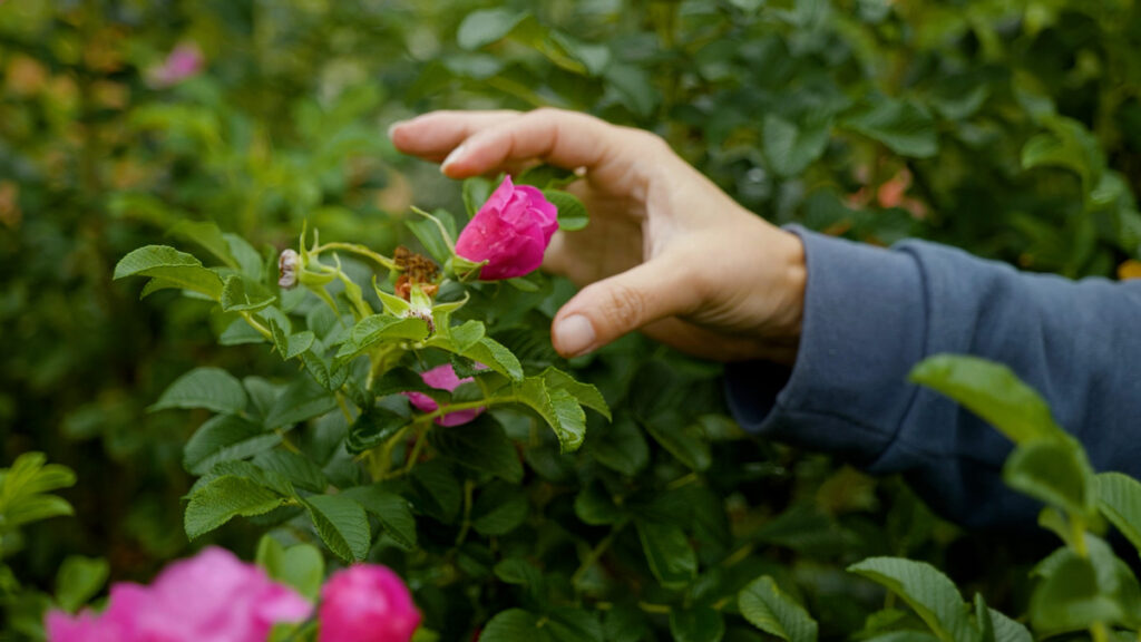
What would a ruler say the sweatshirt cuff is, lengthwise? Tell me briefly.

95 mm.

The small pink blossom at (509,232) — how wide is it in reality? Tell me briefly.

I'd estimate 38 mm.

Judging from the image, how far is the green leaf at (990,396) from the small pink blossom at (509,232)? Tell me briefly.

183 mm

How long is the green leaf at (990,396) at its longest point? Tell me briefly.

42 mm, roughly.

